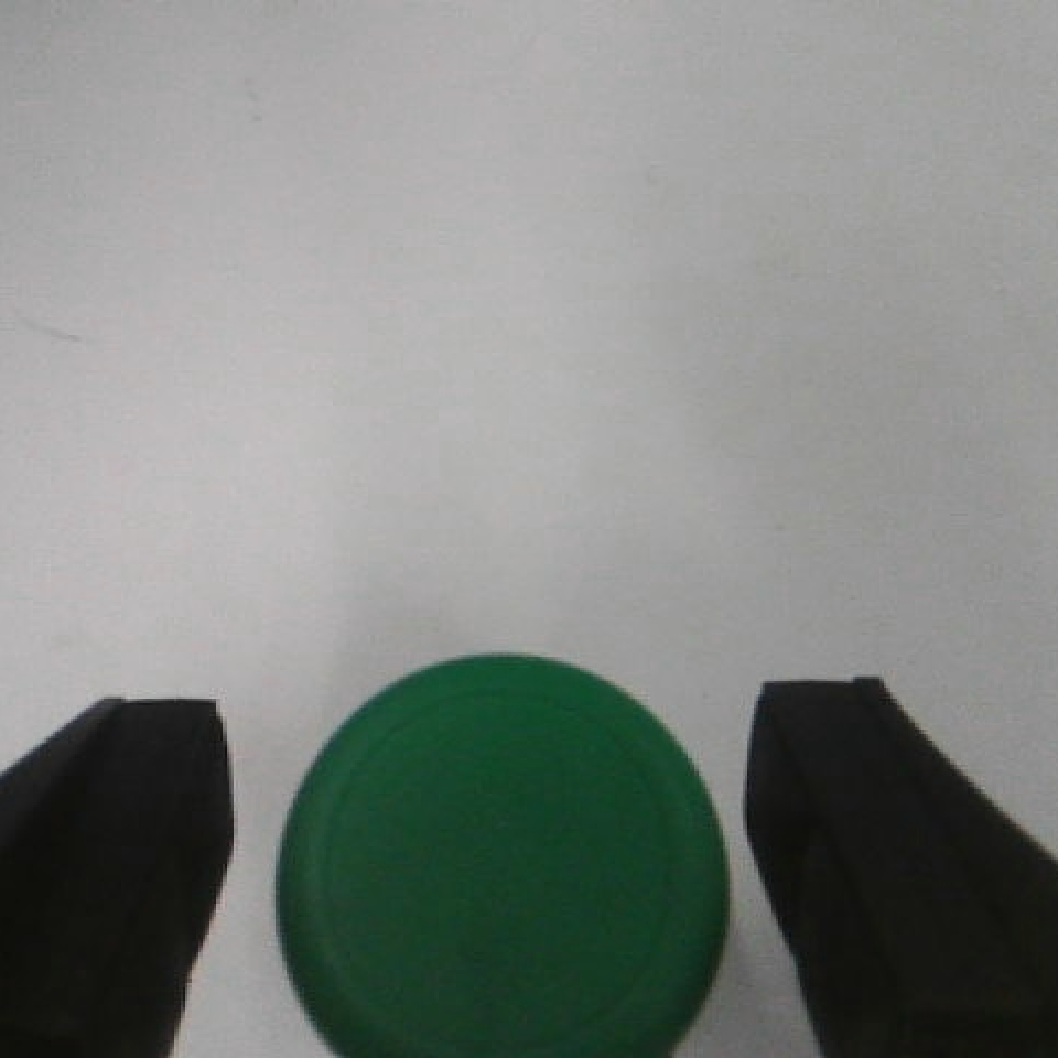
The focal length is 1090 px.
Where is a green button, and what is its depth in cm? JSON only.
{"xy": [499, 860], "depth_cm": 10.2}
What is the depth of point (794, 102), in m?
0.25
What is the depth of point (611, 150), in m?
0.24
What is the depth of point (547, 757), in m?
0.11
